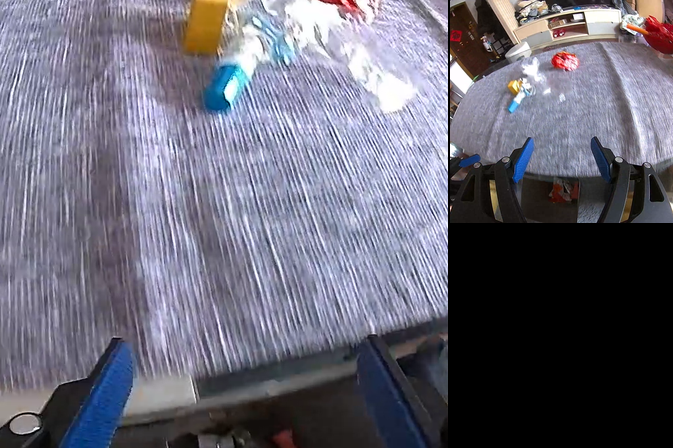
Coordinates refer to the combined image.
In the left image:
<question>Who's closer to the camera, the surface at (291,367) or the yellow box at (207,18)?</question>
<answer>The surface at (291,367).</answer>
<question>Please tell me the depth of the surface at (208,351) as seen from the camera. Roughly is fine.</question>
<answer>14 centimeters.</answer>
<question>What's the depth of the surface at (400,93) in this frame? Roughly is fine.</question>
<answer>25 centimeters.</answer>
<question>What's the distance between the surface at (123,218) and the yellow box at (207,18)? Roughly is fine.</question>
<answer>13 centimeters.</answer>
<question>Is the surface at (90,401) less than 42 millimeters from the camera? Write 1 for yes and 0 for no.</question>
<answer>0</answer>
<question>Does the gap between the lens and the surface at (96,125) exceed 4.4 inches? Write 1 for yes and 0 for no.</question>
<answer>1</answer>
